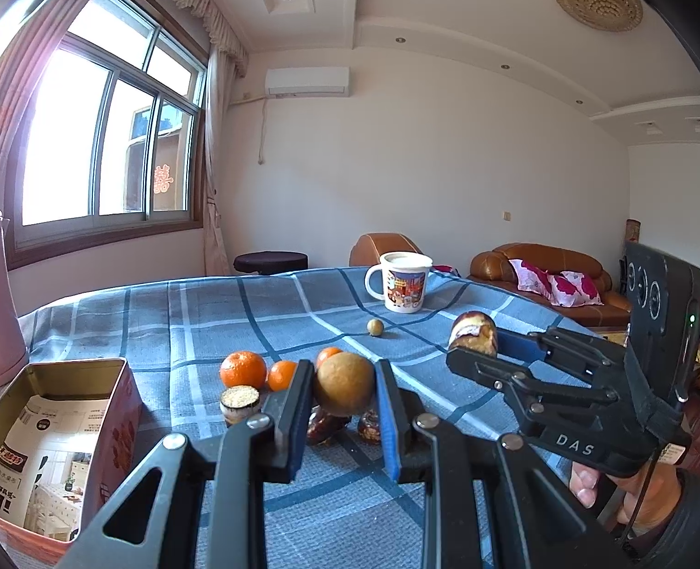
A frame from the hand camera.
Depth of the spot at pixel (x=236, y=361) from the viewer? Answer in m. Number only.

0.250

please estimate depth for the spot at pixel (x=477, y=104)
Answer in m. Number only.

2.292

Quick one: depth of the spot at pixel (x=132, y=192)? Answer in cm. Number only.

133.0

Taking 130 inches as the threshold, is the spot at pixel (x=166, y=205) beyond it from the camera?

No

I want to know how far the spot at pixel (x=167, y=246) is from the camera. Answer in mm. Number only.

1682

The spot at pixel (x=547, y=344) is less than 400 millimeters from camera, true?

Yes

